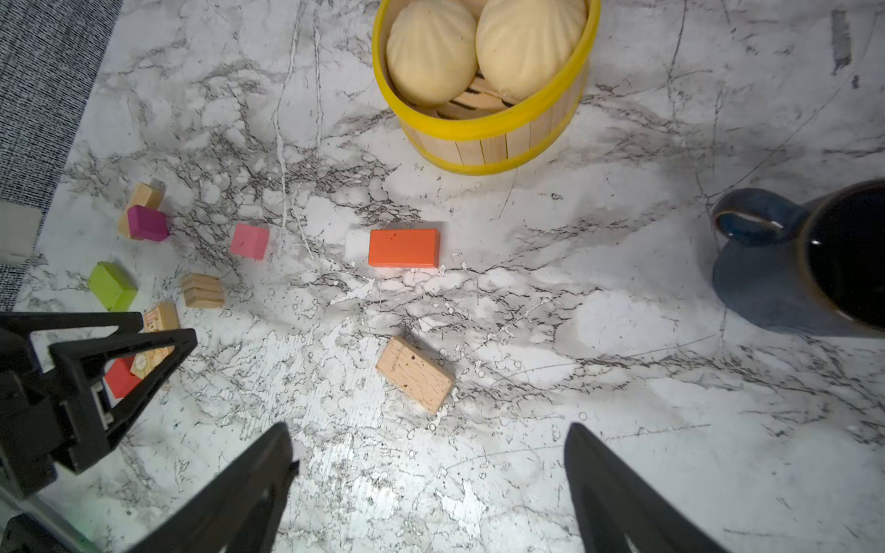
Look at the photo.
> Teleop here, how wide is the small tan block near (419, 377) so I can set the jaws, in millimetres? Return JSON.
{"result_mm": 30}
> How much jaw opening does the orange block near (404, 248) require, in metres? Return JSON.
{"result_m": 0.031}
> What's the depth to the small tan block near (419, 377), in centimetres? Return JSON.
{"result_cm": 24.1}
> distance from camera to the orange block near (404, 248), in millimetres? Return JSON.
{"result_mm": 261}
